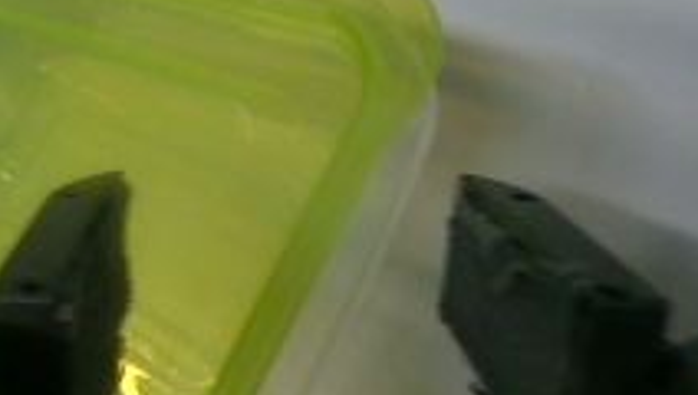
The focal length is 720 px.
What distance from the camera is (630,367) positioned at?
0.253 feet

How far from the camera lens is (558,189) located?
0.150m

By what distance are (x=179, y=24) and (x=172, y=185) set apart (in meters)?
0.039

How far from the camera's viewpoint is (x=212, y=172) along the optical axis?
0.540ft

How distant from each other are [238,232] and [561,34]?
80mm

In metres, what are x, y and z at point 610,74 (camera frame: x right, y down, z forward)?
(0.051, -0.025, 0.154)

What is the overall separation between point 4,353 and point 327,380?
0.092m

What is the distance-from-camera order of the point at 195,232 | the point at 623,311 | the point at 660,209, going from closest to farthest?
the point at 623,311, the point at 660,209, the point at 195,232

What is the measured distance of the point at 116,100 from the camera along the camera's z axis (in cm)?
17.2

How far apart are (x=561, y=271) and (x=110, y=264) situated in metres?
0.051

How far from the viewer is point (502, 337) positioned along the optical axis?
0.090 metres

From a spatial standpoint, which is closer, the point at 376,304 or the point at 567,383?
the point at 567,383

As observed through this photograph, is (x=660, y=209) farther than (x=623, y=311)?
Yes

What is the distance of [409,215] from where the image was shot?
15.7 centimetres

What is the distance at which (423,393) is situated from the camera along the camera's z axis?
0.144 meters

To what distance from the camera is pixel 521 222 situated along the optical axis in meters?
0.092

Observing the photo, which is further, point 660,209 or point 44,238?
point 660,209

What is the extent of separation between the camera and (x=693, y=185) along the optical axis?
0.142 m

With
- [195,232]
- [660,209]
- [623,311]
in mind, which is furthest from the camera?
[195,232]

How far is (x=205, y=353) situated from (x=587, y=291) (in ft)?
0.327

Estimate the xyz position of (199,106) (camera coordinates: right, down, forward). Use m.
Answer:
(-0.036, -0.021, 0.167)

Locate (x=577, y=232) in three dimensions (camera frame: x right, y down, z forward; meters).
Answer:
(0.026, 0.004, 0.090)

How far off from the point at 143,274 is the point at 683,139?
0.382ft
